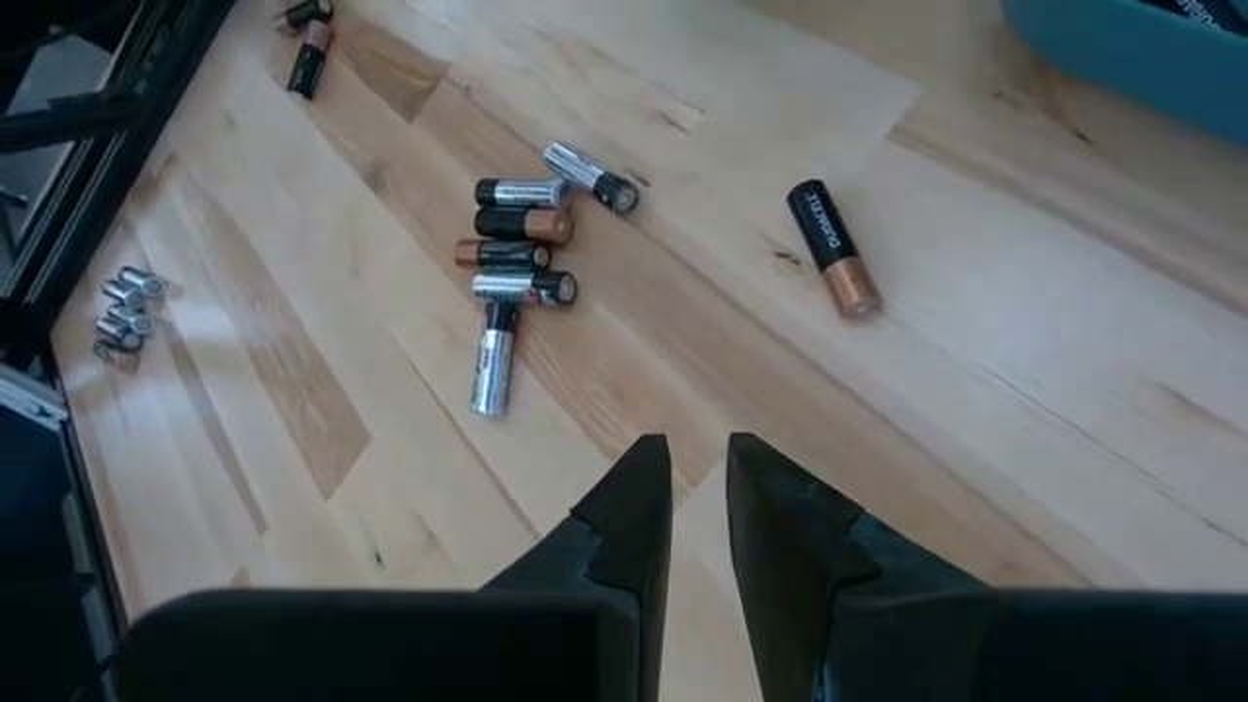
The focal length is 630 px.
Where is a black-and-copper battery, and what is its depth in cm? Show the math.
Position in the image: (825, 233)
Endpoints: (801, 184), (863, 312)
Span in pixels = sqrt((863 - 801)**2 + (312 - 184)**2) = 142 px
Physical span ~ 4.9 cm
Distance from the camera = focal length * physical span / span in pixels = 630 * 4.9 / 142 = 21.7 cm
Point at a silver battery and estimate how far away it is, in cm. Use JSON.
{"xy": [114, 289], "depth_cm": 47.8}
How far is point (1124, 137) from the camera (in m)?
0.181
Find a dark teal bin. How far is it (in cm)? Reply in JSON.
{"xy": [1172, 61], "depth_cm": 14.8}
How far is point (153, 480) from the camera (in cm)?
42.3
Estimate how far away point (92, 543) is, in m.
0.445
